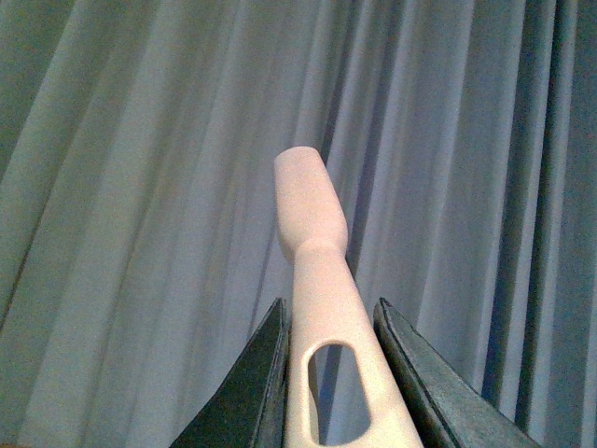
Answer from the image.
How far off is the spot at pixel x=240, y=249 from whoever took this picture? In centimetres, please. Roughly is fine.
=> Somewhere near 77 centimetres.
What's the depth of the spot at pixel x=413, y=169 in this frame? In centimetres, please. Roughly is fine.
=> The spot at pixel x=413, y=169 sits about 81 centimetres away.
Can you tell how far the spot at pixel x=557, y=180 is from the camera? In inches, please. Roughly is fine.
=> I'd estimate 28 inches.
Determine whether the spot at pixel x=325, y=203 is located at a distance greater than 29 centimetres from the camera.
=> No.
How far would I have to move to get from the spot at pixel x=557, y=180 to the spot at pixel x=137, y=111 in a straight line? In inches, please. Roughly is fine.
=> Around 33 inches, point to point.
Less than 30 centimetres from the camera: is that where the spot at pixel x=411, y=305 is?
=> No.
